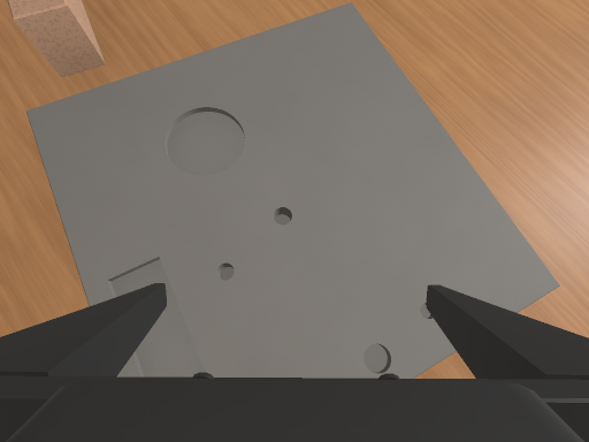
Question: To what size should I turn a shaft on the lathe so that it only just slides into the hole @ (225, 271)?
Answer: Approximately 0.8 cm.

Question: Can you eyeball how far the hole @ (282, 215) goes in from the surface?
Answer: Approximately 1.1 cm.

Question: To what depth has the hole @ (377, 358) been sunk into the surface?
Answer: Approximately 0.5 cm.

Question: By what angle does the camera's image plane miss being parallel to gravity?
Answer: Approximately 71°.

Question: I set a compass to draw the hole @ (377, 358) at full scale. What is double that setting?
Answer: Approximately 1.3 cm.

